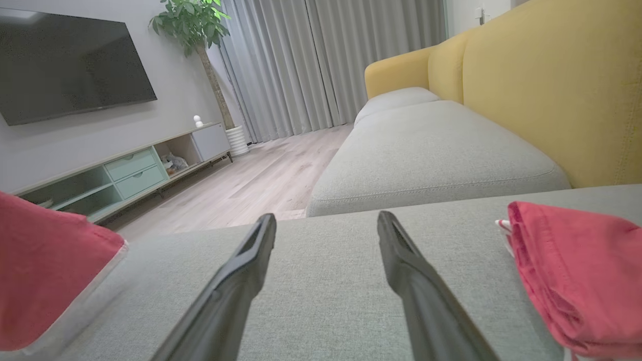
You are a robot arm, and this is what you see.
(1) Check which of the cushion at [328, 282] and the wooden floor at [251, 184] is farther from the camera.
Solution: wooden floor
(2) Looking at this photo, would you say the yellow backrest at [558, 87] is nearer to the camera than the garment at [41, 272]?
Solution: no
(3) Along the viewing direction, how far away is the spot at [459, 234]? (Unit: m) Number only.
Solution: 0.29
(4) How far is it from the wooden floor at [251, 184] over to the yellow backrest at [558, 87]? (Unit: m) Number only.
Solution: 1.85
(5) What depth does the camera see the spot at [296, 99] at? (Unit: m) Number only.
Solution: 3.66
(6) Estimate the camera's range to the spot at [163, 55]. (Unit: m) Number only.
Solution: 2.80
